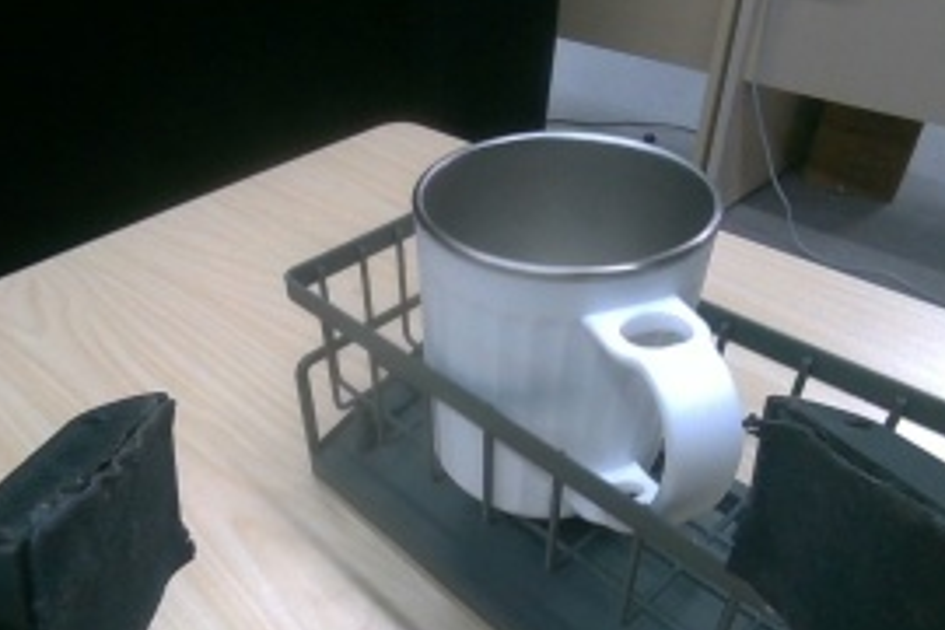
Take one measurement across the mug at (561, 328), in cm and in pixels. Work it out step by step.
Actual size ≈ 8.1 cm
Edge pixels: (423, 339), (706, 318)
Size in the image = sqrt((706 - 423)^2 + (339 - 318)^2) = 284 px
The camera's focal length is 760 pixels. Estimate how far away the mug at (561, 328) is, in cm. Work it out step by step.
Distance = focal length * actual size / size in the image = 760 * 8.1 / 284 = 21.7 cm
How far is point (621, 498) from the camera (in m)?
0.191
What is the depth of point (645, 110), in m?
2.316
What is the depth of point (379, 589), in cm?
29.5
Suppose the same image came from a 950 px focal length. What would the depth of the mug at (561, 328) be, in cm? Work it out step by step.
Distance = focal length * actual size / size in the image = 950 * 8.1 / 284 = 27.1 cm
